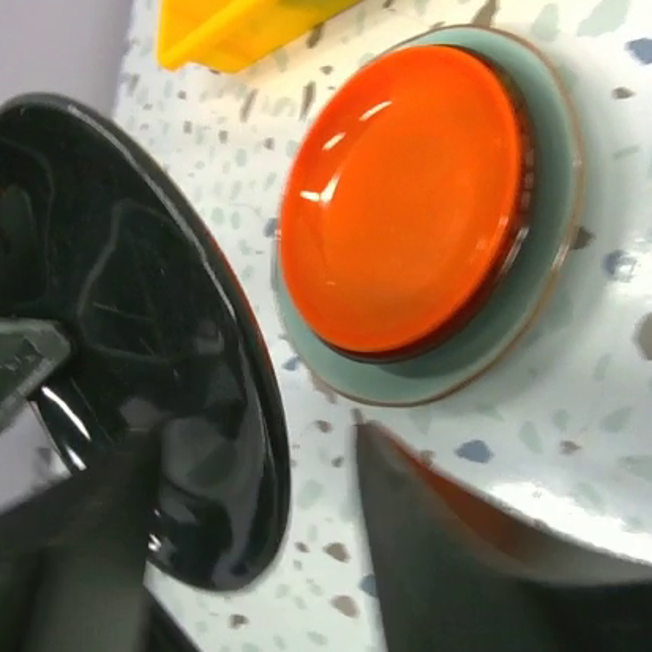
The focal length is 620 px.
Work out how far left or right the dark plate at (93, 247) is from the claw. Use millimeters. Use signs: + is right. -> -47
Is the dark plate at (93, 247) beyond where the jaws end up after a 30mm advance along their pointing direction? -> yes
